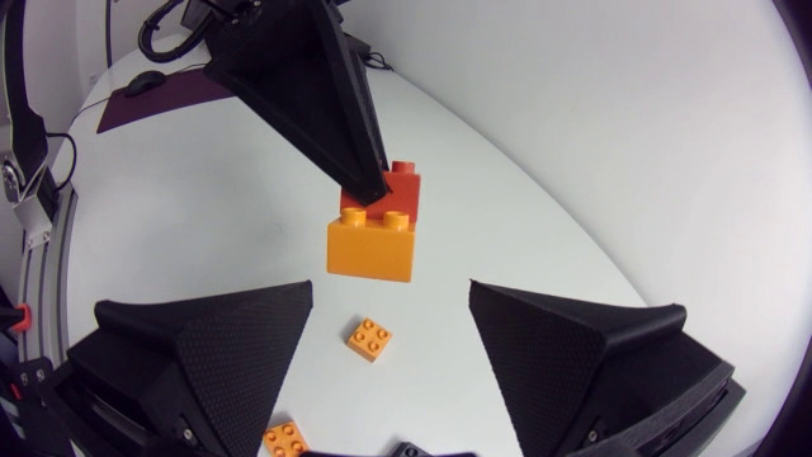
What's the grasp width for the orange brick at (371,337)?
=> 31mm.
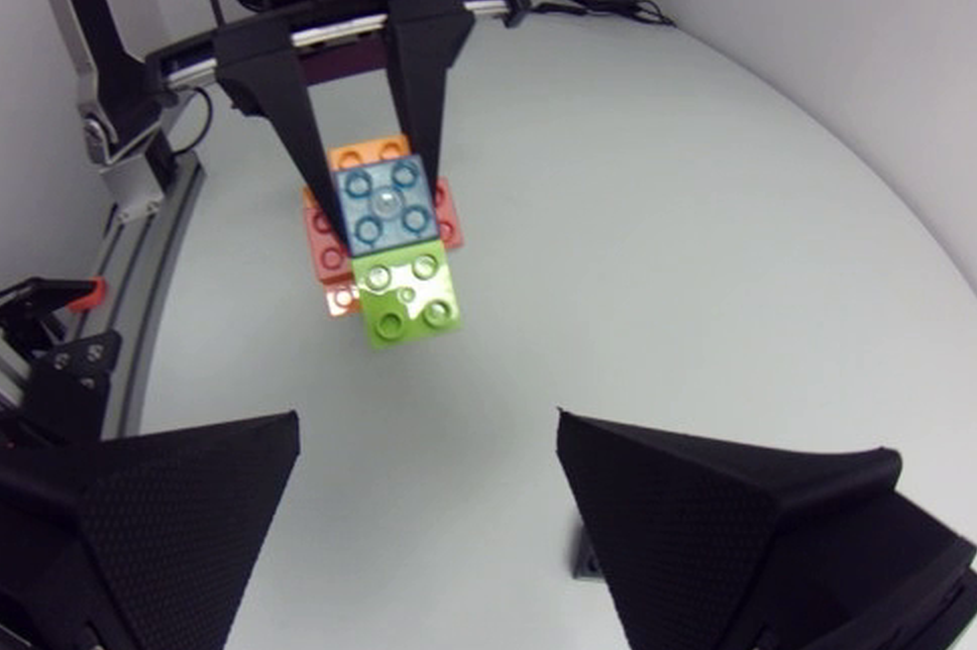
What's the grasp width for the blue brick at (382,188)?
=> 30mm.
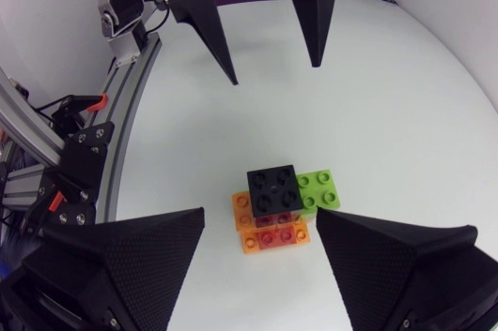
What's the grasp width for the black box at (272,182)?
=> 32mm.
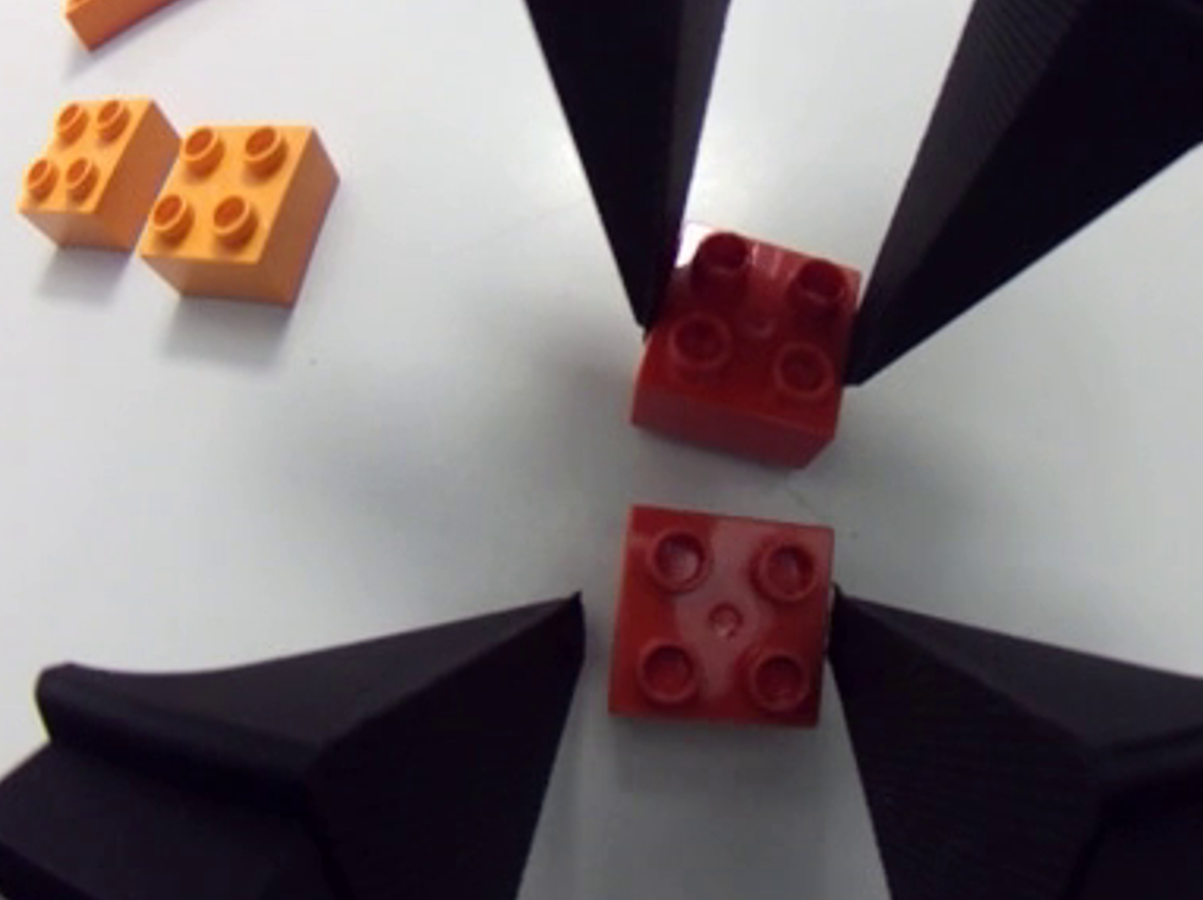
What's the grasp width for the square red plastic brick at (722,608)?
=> 31mm.
